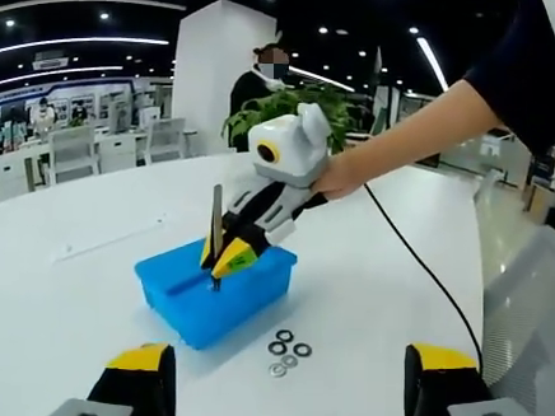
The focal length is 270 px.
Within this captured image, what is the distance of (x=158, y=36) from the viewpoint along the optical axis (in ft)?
12.629

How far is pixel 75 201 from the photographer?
596mm

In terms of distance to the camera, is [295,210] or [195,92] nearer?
[295,210]

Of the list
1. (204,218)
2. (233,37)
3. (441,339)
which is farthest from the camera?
(233,37)

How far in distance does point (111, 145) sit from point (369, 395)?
2.737 meters

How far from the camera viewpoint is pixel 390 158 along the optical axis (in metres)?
0.303

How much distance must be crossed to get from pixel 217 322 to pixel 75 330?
0.574ft

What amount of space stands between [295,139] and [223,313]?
0.606ft

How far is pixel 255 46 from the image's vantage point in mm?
3137

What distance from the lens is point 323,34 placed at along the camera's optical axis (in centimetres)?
382.5

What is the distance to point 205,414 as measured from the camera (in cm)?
16.5

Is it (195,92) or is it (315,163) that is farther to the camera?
(195,92)

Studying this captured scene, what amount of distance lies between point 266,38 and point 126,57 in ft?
11.266

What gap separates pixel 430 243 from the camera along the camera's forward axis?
514 millimetres

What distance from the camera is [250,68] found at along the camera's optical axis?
3.165 metres

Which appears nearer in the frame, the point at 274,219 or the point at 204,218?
the point at 274,219

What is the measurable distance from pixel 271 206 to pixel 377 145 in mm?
149

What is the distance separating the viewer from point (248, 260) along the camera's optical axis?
0.863 ft

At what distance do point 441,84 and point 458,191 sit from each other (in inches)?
176.02

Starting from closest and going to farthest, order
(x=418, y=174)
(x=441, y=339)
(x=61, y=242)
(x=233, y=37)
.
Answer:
(x=441, y=339)
(x=61, y=242)
(x=418, y=174)
(x=233, y=37)

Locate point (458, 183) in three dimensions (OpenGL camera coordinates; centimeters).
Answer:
(108.1, 16.5, -134.5)

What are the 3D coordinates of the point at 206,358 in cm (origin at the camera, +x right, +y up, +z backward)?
(-7.0, -14.4, -22.5)

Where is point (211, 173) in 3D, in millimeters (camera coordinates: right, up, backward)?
(-233, 124, -934)
